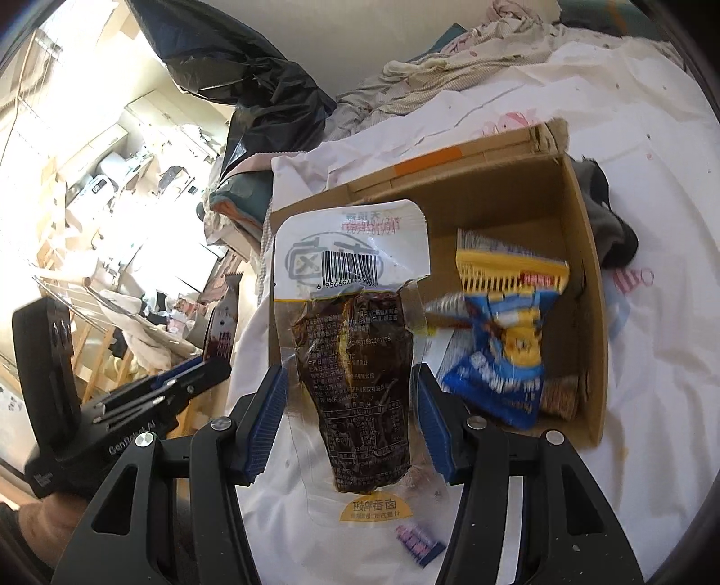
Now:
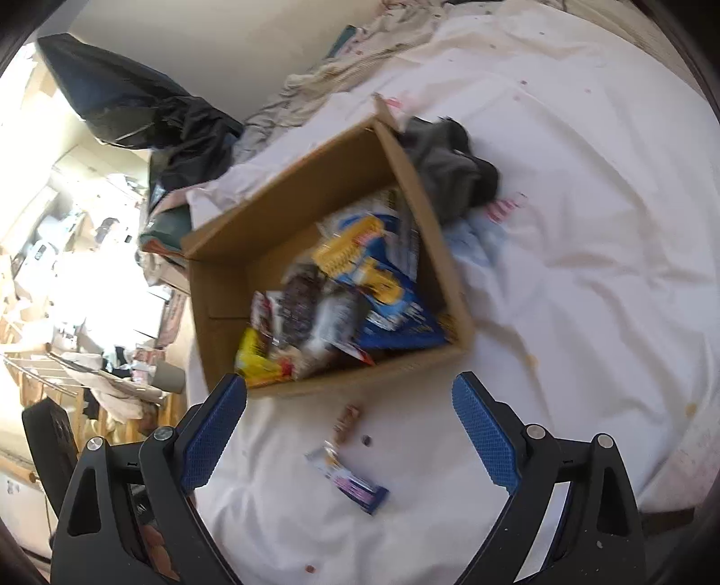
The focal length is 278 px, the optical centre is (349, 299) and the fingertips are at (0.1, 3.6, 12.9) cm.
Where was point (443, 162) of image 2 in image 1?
[592, 213]
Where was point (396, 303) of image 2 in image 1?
[523, 368]
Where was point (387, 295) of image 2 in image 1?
[516, 353]
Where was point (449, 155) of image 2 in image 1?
[595, 205]
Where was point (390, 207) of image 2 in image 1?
[542, 248]
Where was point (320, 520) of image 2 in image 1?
[361, 557]
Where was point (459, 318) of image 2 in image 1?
[602, 406]
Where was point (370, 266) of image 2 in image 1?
[530, 317]
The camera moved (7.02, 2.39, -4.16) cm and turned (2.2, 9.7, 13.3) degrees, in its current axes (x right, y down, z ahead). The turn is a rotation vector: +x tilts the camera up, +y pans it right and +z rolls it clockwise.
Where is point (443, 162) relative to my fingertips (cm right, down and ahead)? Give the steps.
Same point in image 1: (592, 213)
Lens distortion: too large to triangulate
Depth by eye ≈ 25.1 cm
Right of the camera ≈ 9.8 cm
Down from the camera ≈ -14.2 cm
Offset = (right, down, depth) − fingertips = (9.8, -14.2, 25.1) − (0.1, 3.6, 12.9) = (9.7, -17.8, 12.2) cm
If I closed now, would that point be between the fingertips? no
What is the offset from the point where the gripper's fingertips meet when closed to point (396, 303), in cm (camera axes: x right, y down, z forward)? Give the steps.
Same point in image 1: (523, 368)
Lens distortion: too large to triangulate
Depth by eye ≈ 20.8 cm
Right of the camera = (x − centre x) × depth ÷ focal length = (396 − 349) × 20.8 ÷ 278 = 3.5 cm
Down from the camera = (y − centre y) × depth ÷ focal length = (303 − 299) × 20.8 ÷ 278 = 0.3 cm
Offset = (right, down, depth) − fingertips = (3.5, 0.3, 20.8) − (0.1, 3.6, 12.9) = (3.4, -3.3, 7.9) cm
If I closed now, would that point be between the fingertips? no
